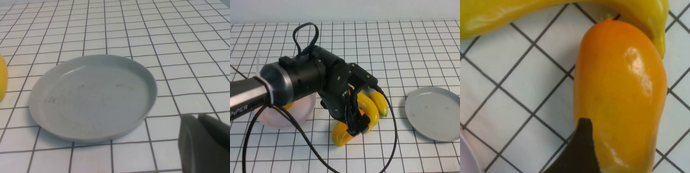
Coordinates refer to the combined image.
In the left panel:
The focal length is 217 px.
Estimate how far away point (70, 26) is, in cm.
54.7
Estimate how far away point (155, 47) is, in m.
0.446
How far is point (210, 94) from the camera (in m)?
0.328
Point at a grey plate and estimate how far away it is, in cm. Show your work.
Position in the image: (93, 97)
Endpoints: (28, 104), (156, 93)
Apparent span = sqrt((156 - 28)^2 + (104 - 93)^2) = 128 px
Actual span: about 18.5 cm
Depth = focal length * actual span / apparent span = 217 * 18.5 / 128 = 31.4 cm
